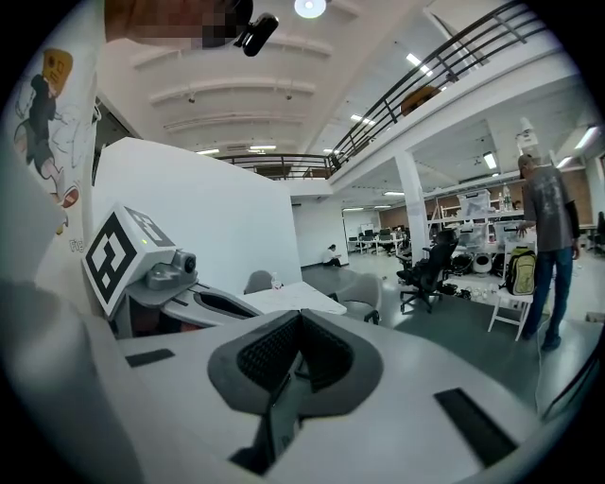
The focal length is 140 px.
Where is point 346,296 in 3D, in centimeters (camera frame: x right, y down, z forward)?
(43.8, 54.6, 130.9)

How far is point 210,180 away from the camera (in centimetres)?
178.2

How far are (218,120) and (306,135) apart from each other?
12.018ft

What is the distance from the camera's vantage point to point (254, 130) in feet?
17.61

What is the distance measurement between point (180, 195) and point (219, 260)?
3.505 ft

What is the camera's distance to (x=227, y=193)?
1.90 meters

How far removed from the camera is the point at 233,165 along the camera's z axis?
195.4cm

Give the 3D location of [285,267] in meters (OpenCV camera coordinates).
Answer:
(-0.266, 0.444, 2.268)

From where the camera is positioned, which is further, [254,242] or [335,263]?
[335,263]

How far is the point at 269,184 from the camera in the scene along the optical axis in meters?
2.23

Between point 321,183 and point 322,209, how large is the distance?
1.35 m

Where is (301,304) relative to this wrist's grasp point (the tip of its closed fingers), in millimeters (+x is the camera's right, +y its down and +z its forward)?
(4, 389, 825)

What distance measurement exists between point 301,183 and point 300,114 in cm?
369.9

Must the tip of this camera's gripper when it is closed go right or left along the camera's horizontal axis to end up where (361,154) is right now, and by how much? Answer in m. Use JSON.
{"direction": "right", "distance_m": 1.336}

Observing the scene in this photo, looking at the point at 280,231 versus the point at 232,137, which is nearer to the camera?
the point at 280,231

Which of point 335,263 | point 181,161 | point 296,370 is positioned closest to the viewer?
point 296,370

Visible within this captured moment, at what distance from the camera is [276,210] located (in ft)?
7.43

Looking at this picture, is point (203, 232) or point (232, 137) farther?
point (232, 137)

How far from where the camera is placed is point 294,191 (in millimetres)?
3955

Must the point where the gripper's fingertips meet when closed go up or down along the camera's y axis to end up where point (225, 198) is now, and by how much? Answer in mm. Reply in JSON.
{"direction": "up", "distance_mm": 653}

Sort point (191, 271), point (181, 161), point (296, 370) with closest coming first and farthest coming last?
point (191, 271)
point (296, 370)
point (181, 161)

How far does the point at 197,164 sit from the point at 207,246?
1.22m

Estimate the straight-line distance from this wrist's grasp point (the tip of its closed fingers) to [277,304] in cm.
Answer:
97.6

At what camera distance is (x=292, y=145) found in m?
6.66

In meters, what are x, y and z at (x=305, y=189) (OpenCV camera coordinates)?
(0.126, -1.501, 4.070)

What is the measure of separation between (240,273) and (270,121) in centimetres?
635.5

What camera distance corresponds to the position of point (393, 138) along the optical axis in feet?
6.37
